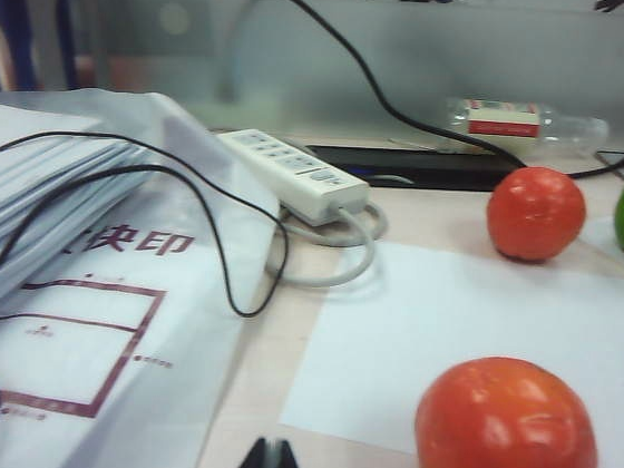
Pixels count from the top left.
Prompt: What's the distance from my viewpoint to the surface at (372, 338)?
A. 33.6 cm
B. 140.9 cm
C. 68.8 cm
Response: A. 33.6 cm

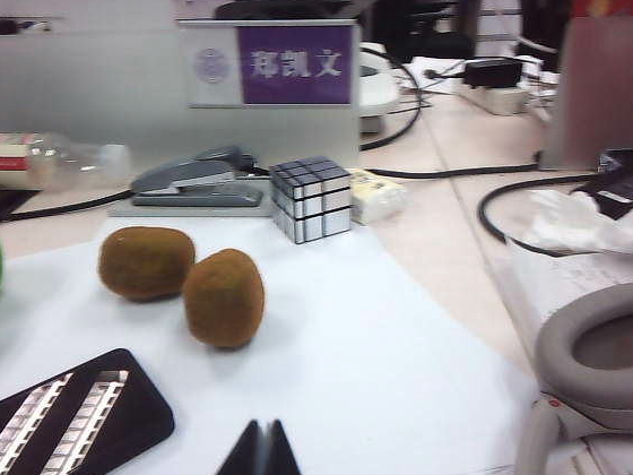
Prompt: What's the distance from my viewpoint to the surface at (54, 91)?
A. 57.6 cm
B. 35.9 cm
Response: A. 57.6 cm

